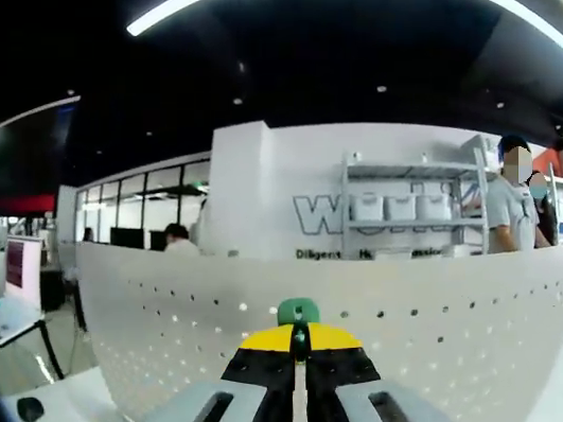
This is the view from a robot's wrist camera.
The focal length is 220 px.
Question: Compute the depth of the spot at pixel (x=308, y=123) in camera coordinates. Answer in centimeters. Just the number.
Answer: 279.0

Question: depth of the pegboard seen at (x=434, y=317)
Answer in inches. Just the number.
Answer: 4.8

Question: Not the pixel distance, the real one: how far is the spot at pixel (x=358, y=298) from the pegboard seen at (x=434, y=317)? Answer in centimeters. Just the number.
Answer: 6.2

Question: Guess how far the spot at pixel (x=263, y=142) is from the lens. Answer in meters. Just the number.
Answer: 2.719

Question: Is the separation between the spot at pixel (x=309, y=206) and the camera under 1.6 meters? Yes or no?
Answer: No

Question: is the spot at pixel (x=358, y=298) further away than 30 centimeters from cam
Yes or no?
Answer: No

